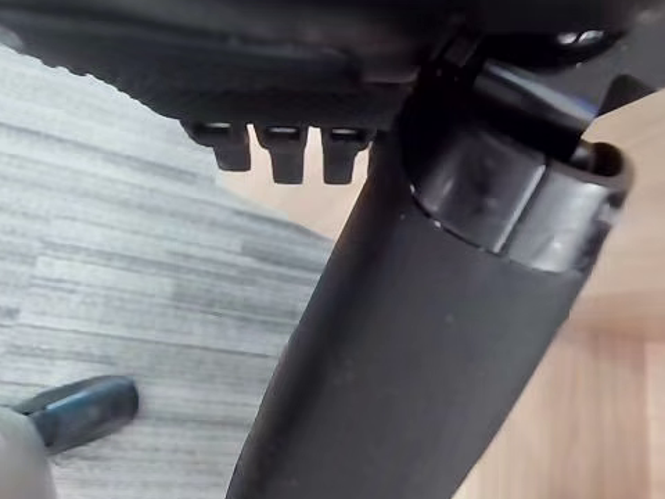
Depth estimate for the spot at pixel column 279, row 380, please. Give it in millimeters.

64 mm

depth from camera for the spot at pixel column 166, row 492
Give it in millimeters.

526 mm

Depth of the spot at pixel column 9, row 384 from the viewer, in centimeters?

49.7 cm

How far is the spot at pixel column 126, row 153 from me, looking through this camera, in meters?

0.590 m

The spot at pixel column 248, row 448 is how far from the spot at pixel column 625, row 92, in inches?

3.4 in

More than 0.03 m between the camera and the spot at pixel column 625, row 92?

Yep

